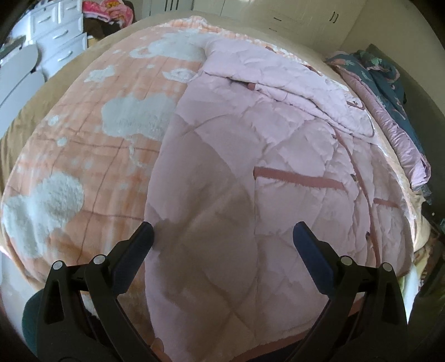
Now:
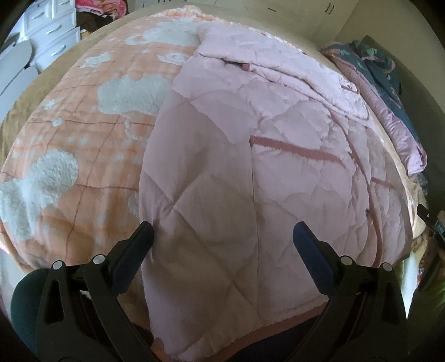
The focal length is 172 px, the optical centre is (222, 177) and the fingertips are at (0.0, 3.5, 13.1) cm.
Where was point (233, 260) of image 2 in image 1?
[233, 291]
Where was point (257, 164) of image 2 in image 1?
[260, 197]
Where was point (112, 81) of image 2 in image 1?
[116, 99]
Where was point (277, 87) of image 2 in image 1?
[283, 107]
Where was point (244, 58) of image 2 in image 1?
[249, 77]
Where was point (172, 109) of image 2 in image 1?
[176, 138]
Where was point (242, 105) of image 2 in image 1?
[247, 132]
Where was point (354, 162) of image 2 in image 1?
[357, 185]
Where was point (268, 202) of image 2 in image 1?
[269, 235]
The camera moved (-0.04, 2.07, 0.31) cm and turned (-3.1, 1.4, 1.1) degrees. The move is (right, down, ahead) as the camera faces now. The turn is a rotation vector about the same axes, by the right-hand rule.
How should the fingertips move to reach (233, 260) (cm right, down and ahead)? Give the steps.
In image 1: (233, 291)
Lens distortion: too large to triangulate
Depth by eye: about 10.5 cm
Right of the camera: about 0.7 cm
Down from the camera: about 5.5 cm
From the fingertips = (right, down, depth) - fingertips = (0.7, 5.5, 10.5) - (0.0, 3.5, 13.1) = (0.7, 2.0, -2.6) cm
If I closed now, would that point be between the fingertips? maybe
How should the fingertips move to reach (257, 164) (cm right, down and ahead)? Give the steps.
In image 1: (260, 197)
Lens distortion: small
Without the rotation = (260, 197) rotated by (3.1, -1.4, -1.1) degrees = (256, 187)
Parallax in y = 187 - 164 = 23 px
Pixels from centre = 187 - 177 = 10 px
Depth = (focal length * move down - pixels from centre * move ahead) / parallax = (172 * 2.07 - 10 * 0.31) / 23 = (356.04 - 3.1) / 23 = 352.94 / 23 = 15.3 cm
Right of the camera = (x - centre x) * depth / focal length = (257 - 222) * 15.3 / 172 = 3.1 cm
Down from the camera = (y - centre y) * depth / focal length = (164 - 177) * 15.3 / 172 = -1.2 cm
From the fingertips = (right, down, depth) - fingertips = (3.1, -1.2, 15.3) - (0.0, 3.5, 13.1) = (3.1, -4.7, 2.2) cm
If I closed now, would that point be between the fingertips? no
